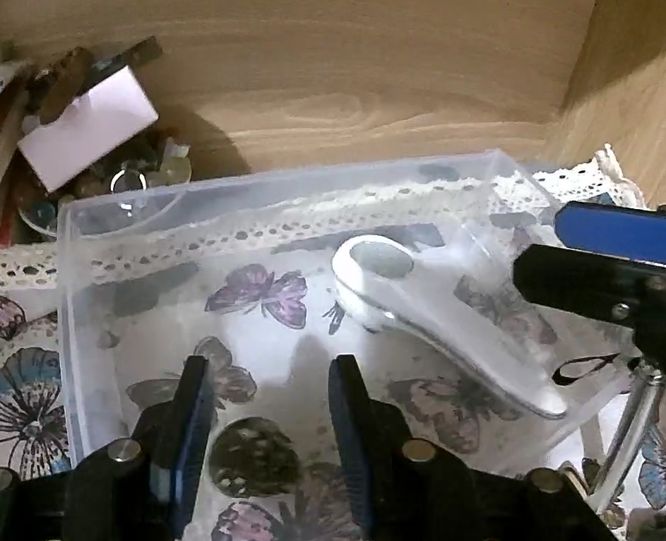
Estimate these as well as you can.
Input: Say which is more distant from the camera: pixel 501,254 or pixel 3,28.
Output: Pixel 501,254
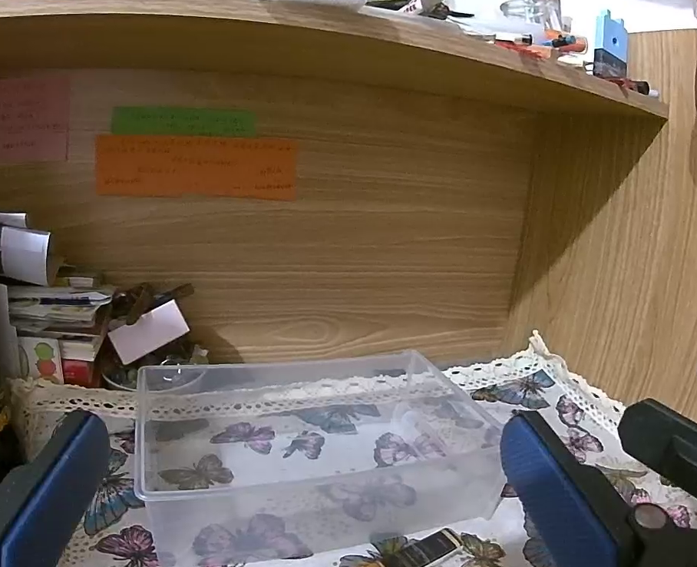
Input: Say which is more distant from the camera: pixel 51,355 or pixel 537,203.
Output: Pixel 537,203
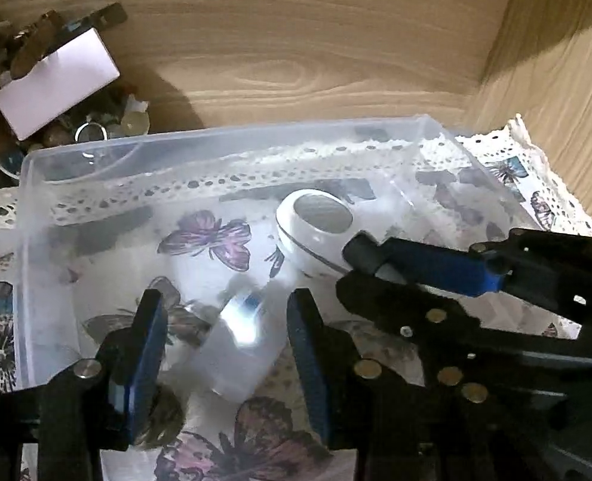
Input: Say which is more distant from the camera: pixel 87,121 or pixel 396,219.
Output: Pixel 396,219
